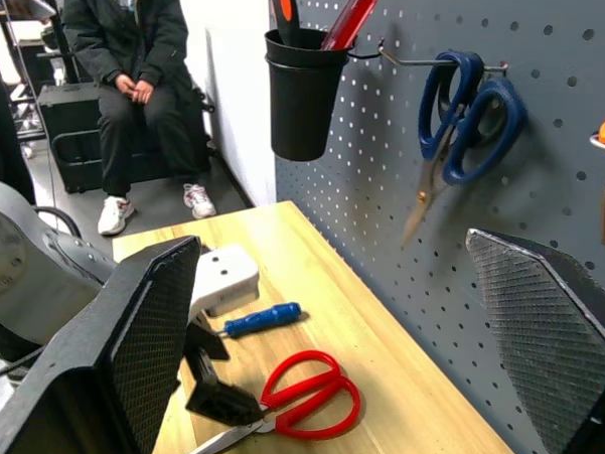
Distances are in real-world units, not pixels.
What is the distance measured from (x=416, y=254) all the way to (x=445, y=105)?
0.185 m

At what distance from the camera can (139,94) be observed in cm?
164.6

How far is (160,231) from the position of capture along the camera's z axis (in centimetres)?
63.2

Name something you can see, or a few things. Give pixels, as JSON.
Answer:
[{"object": "person", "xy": [131, 41]}]

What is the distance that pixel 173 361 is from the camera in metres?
0.082

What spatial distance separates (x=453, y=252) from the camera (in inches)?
14.43

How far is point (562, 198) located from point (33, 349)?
1.137ft

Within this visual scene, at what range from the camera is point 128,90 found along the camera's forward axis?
163.6cm

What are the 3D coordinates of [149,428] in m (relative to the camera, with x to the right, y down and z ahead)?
(-0.027, 0.036, 0.071)

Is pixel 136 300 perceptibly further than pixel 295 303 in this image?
No

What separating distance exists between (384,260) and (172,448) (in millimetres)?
295

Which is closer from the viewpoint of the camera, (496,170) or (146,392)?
(146,392)

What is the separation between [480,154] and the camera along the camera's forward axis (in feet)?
0.927

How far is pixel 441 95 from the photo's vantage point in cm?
28.2

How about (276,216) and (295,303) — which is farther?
(276,216)

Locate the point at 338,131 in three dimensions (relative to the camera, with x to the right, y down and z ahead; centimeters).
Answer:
(4.6, -12.2, 50.7)

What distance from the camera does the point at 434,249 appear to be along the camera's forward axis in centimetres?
39.2

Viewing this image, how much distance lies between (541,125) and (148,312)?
0.871ft
